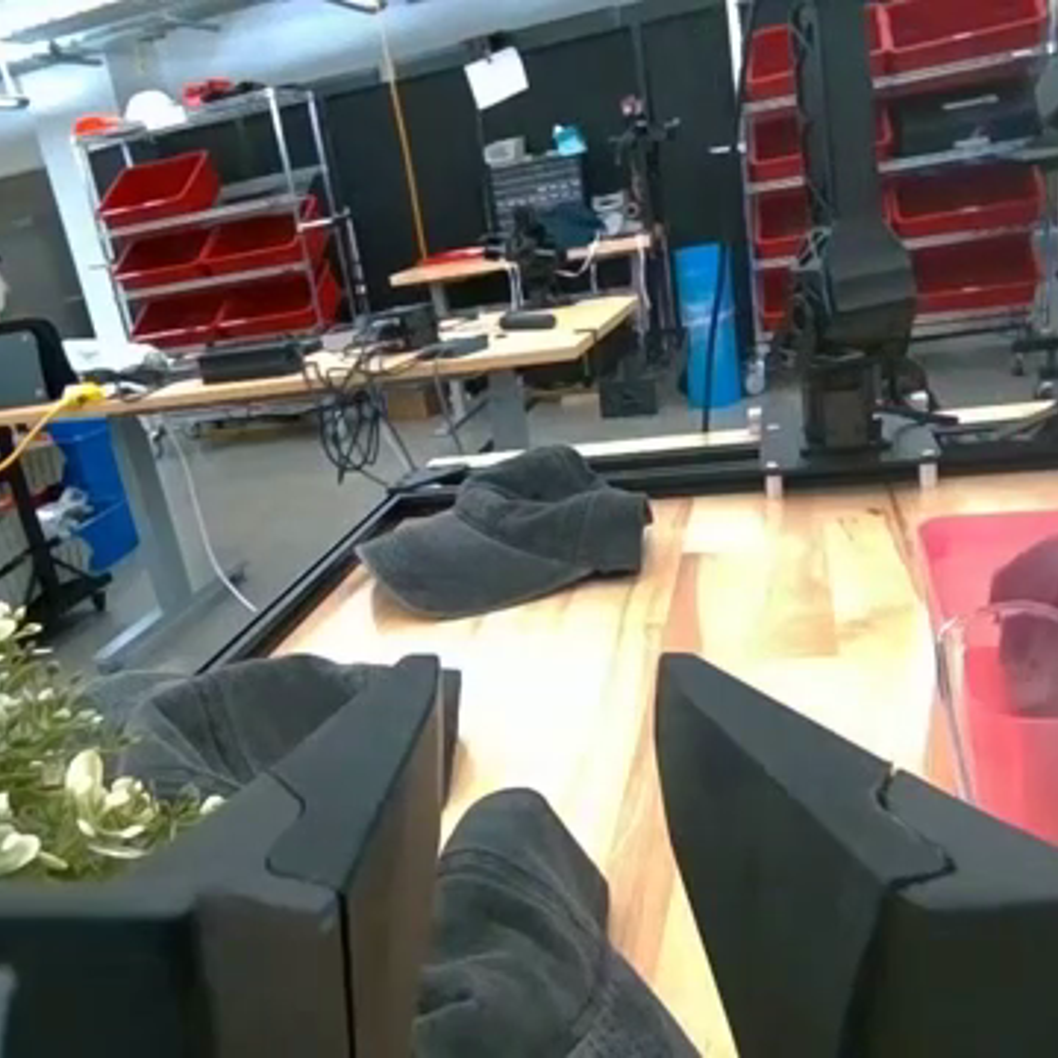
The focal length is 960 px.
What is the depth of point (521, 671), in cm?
53.6
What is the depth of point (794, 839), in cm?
7.0
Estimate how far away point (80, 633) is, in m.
3.21
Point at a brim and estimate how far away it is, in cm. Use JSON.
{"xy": [448, 571], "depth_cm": 63.8}
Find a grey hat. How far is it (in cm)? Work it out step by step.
Position in the image: (539, 530)
Edge pixels: (371, 569), (637, 495)
Span in the image = √((637 − 371)² + (569 − 495)²) = 276 px
True span ≈ 19.5 cm
Distance from the camera = focal length × true span ÷ span in the image = 960 × 19.5 ÷ 276 = 67.8 cm
